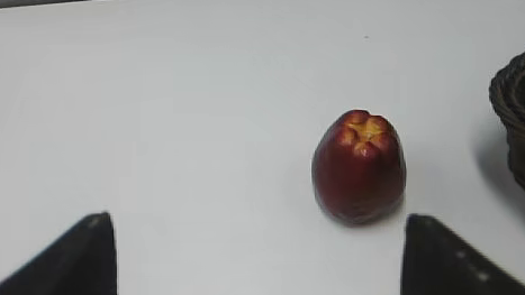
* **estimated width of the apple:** 68 mm.
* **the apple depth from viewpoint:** 387 mm.
